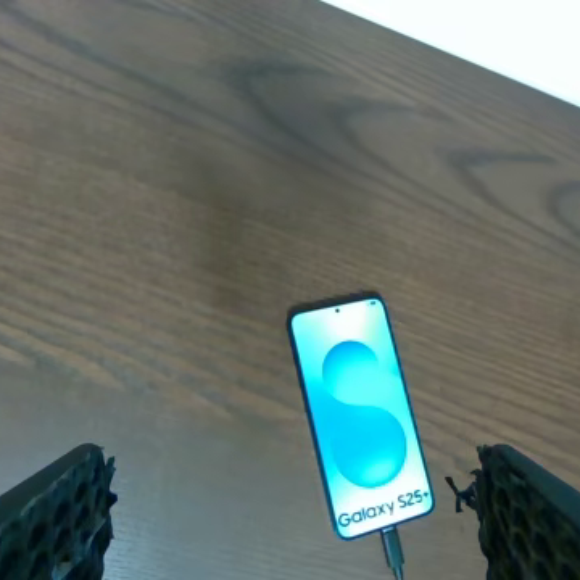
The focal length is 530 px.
Query: How far forward of the tool tip is the phone @ column 372, row 466, along the tool axis? A rough figure will do. Reply in plain English.
Result: 8 inches more.
Query: My fingers vs the phone @ column 372, row 466: how far apart, left to right? A rough figure will do. Reply in plain English.
Result: That's 2 inches to the right.
